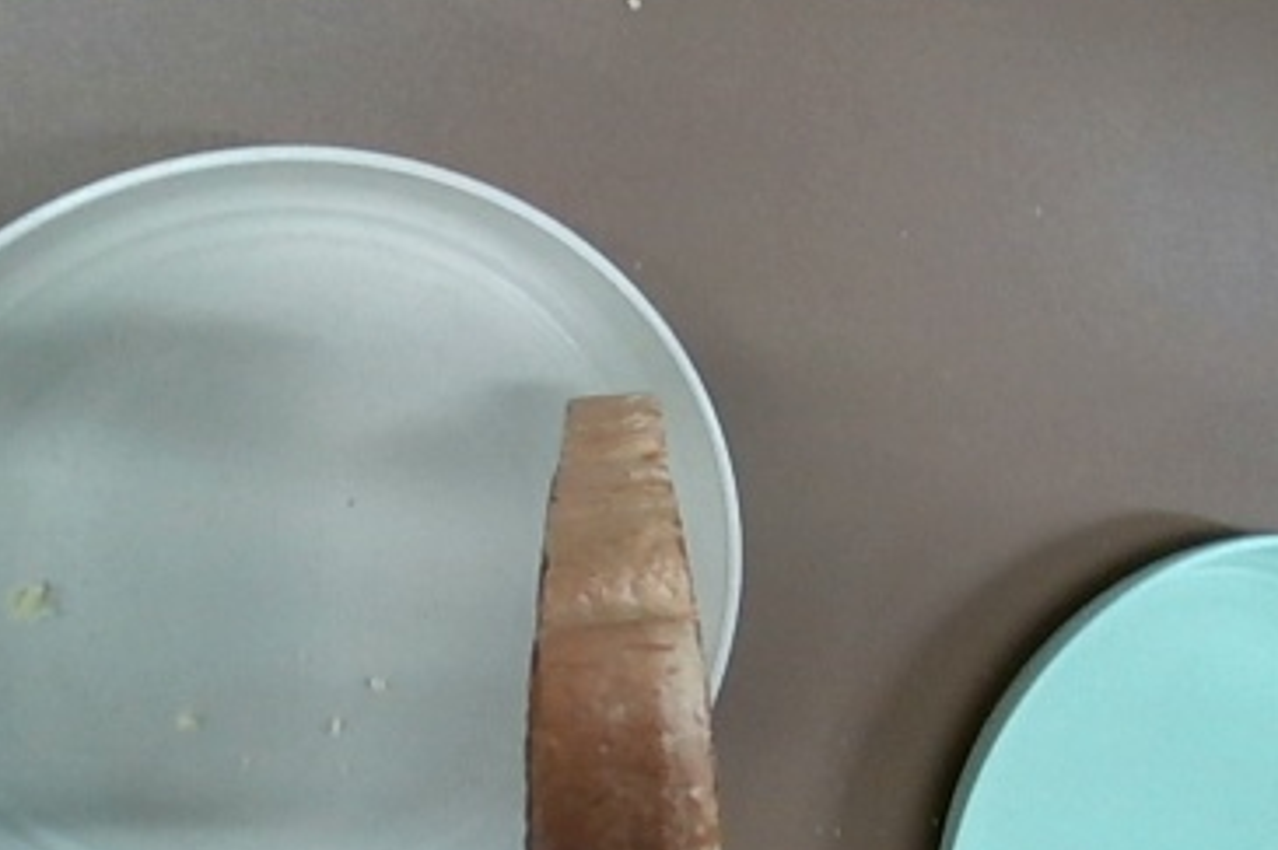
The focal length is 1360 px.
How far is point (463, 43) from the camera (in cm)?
30.5
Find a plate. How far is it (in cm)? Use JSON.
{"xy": [152, 571], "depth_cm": 30.0}
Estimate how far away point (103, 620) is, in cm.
29.9
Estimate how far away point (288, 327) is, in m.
0.299
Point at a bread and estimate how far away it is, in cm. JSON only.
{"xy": [624, 841], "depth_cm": 12.4}
